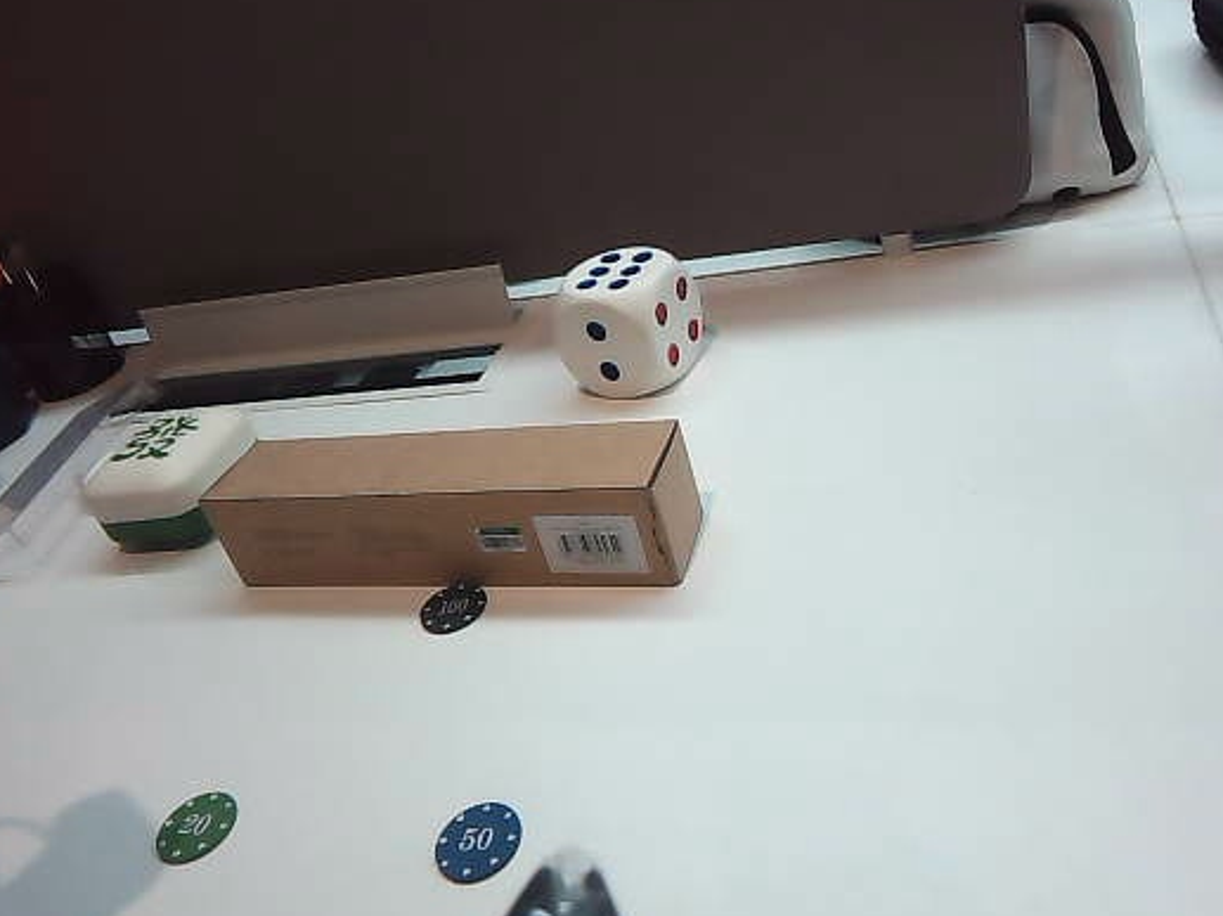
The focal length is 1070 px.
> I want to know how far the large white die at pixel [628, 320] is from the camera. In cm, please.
72.2
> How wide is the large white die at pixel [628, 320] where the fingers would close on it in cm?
10.7
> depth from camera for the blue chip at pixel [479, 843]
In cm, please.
47.1
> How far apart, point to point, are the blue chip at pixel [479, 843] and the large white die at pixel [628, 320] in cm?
36.5
